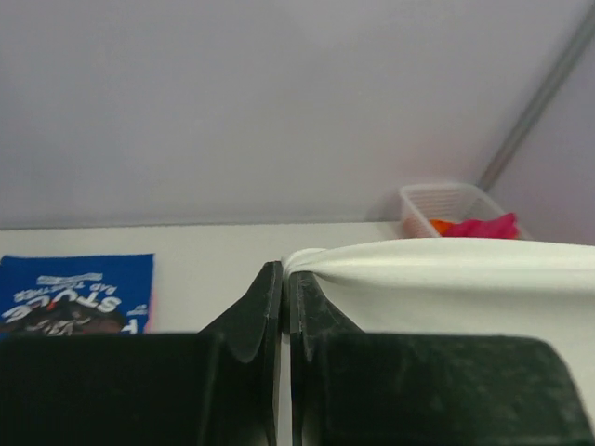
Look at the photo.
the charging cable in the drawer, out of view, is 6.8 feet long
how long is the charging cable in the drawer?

the charging cable is 6.8 feet long.

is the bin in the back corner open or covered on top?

open on top

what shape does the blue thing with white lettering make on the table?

roughly a rectangle

Depth of the point at (594, 183) from the viewer?

82.4 cm, roughly.

Which object lies further away from the lens, the point at (36, 357) or the point at (23, 161)?

The point at (23, 161) lies farther out.

Need depth of the folded blue t-shirt at (56, 297) from the camera.

Roughly 60.4 cm.

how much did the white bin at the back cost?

i can't tell what the bin cost from a photo.

